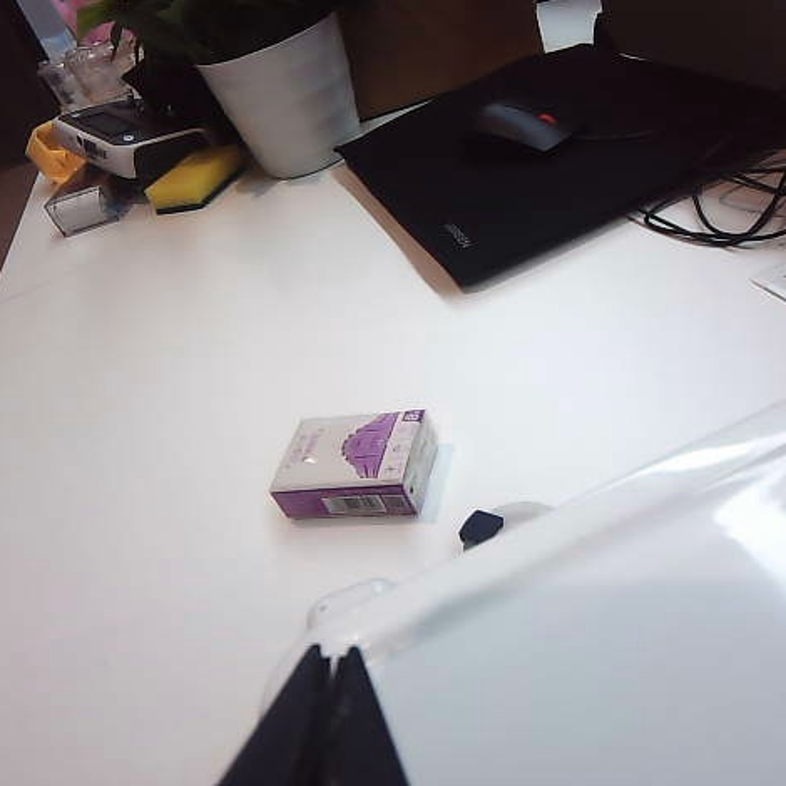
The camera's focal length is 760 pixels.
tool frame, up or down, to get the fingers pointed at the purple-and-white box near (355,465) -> Down
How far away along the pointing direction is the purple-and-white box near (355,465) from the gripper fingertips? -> Roughly 241 mm
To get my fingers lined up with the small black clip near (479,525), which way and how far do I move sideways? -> 37 mm to the right
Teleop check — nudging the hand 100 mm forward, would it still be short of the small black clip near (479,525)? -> Yes
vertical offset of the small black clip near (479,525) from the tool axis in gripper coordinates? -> 152 mm down
